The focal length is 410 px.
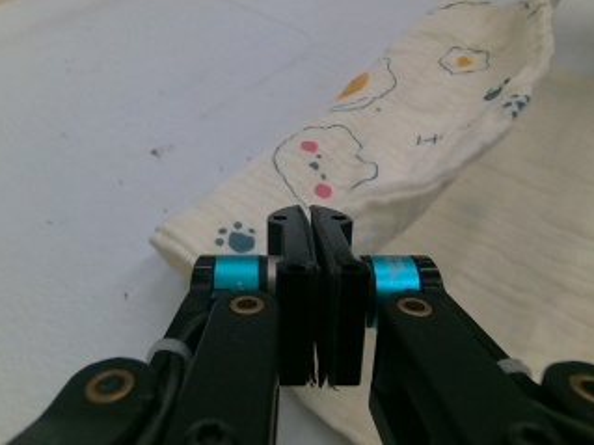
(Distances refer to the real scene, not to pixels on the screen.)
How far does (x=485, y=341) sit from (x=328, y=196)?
12.4 centimetres

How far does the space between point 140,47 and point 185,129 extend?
0.106 meters

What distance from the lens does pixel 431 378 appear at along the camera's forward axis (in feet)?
0.188

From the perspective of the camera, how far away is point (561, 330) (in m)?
0.171

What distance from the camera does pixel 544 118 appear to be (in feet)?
0.870

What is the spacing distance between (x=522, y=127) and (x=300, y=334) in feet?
0.777

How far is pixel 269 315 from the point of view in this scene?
6.9 cm

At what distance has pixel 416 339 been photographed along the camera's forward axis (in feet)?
0.214

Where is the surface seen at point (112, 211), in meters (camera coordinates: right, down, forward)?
(-0.090, -0.005, 0.192)

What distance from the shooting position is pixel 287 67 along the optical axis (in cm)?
28.4

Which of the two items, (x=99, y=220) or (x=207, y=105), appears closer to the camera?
(x=99, y=220)

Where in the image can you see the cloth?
[393,138]

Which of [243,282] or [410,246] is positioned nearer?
[243,282]

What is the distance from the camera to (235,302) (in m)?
0.072

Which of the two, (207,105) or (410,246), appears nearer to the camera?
(410,246)

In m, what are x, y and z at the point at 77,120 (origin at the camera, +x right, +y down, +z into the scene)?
(-0.133, -0.062, 0.234)

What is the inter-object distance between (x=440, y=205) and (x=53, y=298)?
7.28 inches

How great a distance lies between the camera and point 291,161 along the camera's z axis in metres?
0.200
